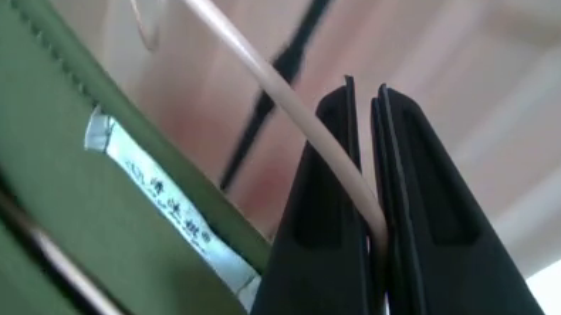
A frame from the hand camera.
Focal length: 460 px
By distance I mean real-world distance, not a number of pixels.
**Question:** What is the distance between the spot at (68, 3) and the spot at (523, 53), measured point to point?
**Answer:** 71.9 centimeters

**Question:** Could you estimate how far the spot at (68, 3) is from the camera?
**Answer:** 72.1 centimeters

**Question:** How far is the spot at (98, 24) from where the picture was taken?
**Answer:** 74.6 centimeters

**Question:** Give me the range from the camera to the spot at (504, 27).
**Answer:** 67.4 centimeters

